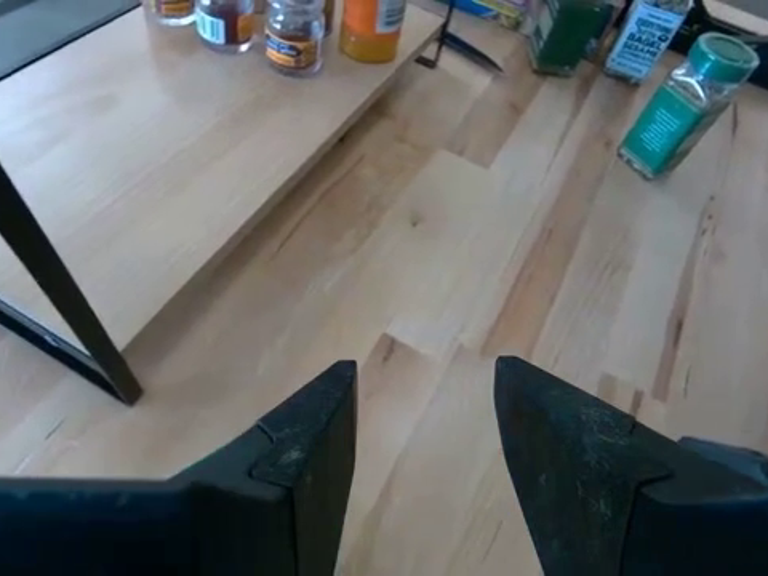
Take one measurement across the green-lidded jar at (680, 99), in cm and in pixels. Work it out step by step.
Actual size ~ 4.8 cm
Opposite edges: (662, 85), (712, 123)
Size in pixels = sqrt((712 - 662)**2 + (123 - 85)**2) = 63 px
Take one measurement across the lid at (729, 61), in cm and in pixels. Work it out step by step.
Actual size ~ 4.4 cm
Opposite edges: (693, 43), (751, 72)
Size in pixels = sqrt((751 - 693)**2 + (72 - 43)**2) = 65 px
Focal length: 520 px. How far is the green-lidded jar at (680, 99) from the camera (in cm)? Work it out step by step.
Depth = focal length * actual size / size in pixels = 520 * 4.8 / 63 = 39.6 cm
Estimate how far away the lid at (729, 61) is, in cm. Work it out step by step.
Depth = focal length * actual size / size in pixels = 520 * 4.4 / 65 = 35.2 cm
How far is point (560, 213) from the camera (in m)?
0.406
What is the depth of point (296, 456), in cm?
6.4
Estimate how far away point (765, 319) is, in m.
0.377
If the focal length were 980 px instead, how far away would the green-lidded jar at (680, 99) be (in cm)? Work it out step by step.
Depth = focal length * actual size / size in pixels = 980 * 4.8 / 63 = 74.7 cm
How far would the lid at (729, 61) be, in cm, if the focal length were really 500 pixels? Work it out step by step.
Depth = focal length * actual size / size in pixels = 500 * 4.4 / 65 = 33.8 cm
